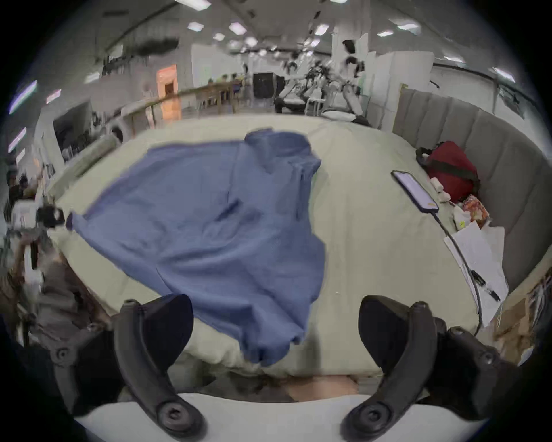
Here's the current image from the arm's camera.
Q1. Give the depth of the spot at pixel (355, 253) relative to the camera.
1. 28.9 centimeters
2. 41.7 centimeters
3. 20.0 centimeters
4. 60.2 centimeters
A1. 3.

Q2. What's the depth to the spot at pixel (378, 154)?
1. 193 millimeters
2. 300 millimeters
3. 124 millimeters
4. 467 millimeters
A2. 4.

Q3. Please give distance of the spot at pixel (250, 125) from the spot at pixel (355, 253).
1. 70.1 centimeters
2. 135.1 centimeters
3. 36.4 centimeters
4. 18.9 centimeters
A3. 1.

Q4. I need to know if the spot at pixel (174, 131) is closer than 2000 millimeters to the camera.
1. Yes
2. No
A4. 1.

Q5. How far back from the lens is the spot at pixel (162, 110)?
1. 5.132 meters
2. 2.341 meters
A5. 1.

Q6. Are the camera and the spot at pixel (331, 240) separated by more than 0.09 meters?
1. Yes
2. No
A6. 1.

